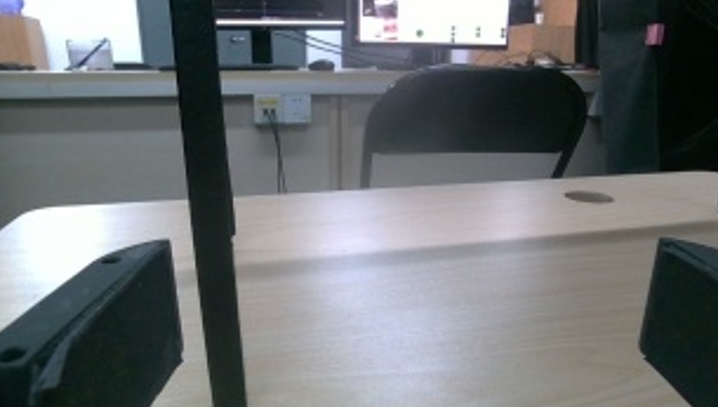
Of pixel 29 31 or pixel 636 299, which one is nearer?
pixel 636 299

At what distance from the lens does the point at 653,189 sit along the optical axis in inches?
22.45

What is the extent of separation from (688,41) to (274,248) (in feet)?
4.789

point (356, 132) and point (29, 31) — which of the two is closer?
point (356, 132)

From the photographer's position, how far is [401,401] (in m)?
0.211

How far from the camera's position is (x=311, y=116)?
1553 millimetres

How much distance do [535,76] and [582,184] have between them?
40.1 cm

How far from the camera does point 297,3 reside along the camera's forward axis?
5.915ft

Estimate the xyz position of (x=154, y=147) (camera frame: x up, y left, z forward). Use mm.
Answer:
(160, 585, 1465)

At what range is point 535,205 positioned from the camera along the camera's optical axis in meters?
0.503

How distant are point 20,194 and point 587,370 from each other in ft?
5.167

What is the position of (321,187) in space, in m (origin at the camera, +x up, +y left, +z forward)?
(0.050, 0.118, 1.616)

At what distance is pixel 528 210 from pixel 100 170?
1.314 meters

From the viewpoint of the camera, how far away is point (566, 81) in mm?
947

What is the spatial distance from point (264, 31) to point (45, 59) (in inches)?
118.49

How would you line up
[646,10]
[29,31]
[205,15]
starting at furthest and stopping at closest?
[29,31], [646,10], [205,15]

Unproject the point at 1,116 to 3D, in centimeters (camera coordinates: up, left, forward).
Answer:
(22.9, 94.5, 135.4)

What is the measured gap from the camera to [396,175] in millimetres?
1576

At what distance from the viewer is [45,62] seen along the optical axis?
398.6 centimetres

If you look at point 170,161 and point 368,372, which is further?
point 170,161

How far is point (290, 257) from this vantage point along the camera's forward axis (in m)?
0.368

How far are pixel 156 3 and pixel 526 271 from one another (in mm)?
4283

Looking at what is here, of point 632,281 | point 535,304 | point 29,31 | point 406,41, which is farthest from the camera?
point 29,31
